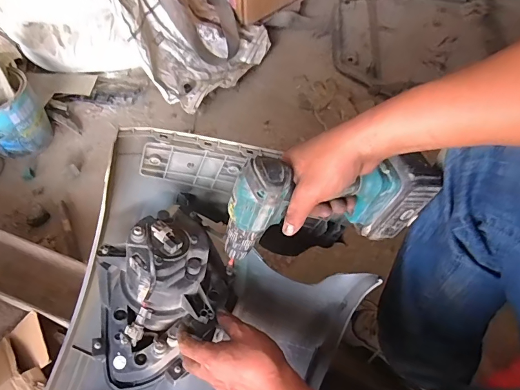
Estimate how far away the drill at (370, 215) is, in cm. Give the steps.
Opposite edges: (228, 219), (442, 175)
True span ≈ 27.5 cm
Apparent span = √((442 - 228)² + (219 - 175)²) = 218 px
Focal length ≈ 370 px
Depth = focal length · true span / apparent span = 370 · 27.5 / 218 = 46.7 cm
